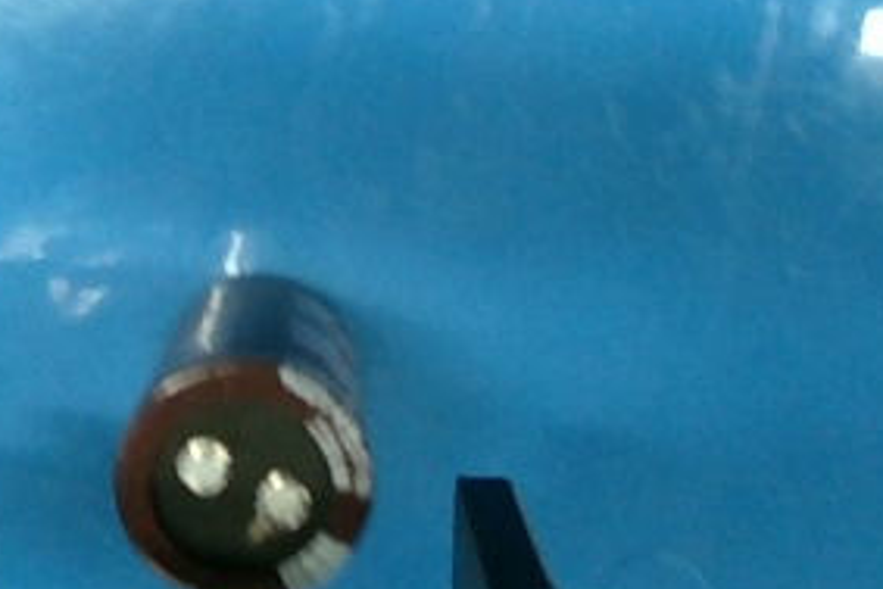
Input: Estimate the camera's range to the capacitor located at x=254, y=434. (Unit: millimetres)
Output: Maybe 142 mm.
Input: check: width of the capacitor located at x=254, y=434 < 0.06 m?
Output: yes
